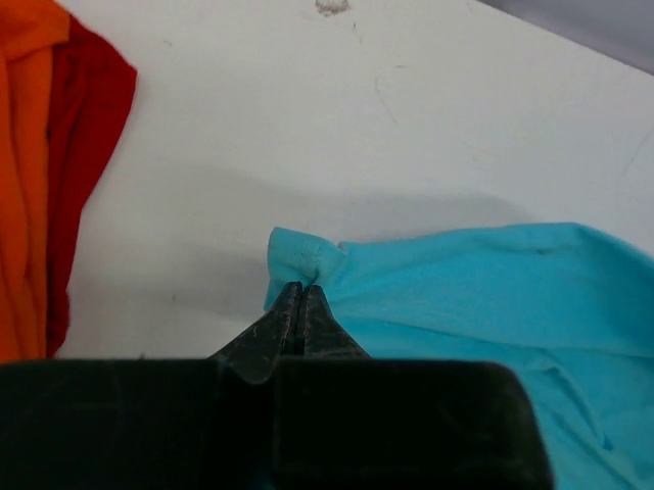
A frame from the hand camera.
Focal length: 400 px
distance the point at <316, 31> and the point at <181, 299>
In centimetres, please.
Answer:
20.8
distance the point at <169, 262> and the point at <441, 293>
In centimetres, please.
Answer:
16.7
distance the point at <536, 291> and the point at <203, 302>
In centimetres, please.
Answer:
20.9
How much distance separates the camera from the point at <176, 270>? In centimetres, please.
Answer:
24.5
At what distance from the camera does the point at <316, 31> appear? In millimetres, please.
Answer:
285
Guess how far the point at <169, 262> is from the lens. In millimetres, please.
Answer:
244
